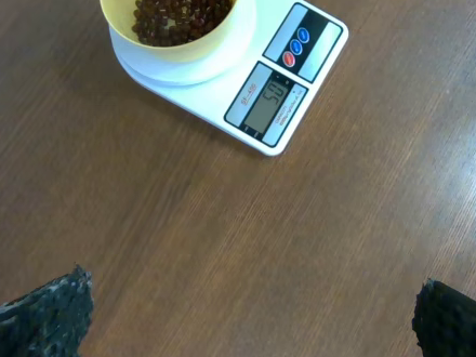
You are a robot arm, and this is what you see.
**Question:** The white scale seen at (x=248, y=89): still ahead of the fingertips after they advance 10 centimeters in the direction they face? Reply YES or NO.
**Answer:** YES.

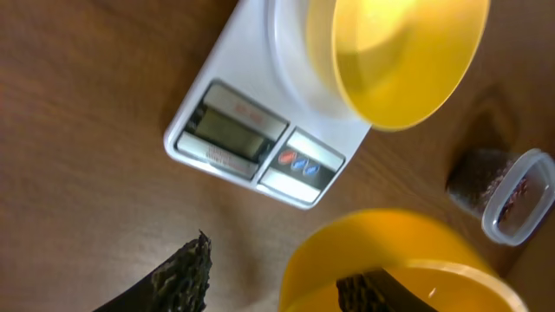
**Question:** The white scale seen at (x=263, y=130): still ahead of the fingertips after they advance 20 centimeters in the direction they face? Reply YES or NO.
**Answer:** NO.

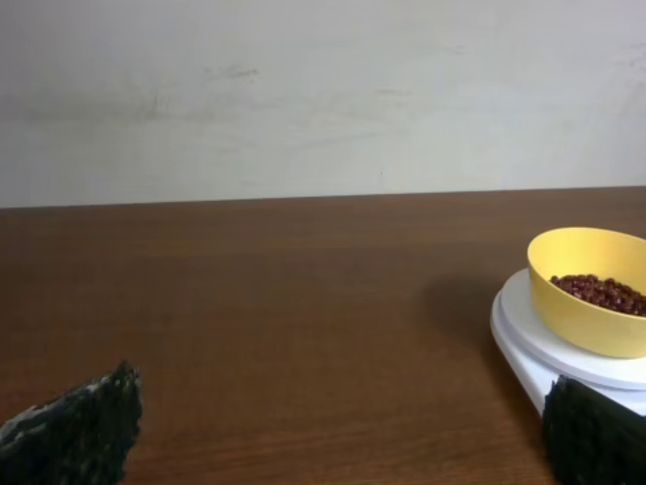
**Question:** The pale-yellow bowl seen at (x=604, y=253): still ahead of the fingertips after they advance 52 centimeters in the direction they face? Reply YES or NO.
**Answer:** NO.

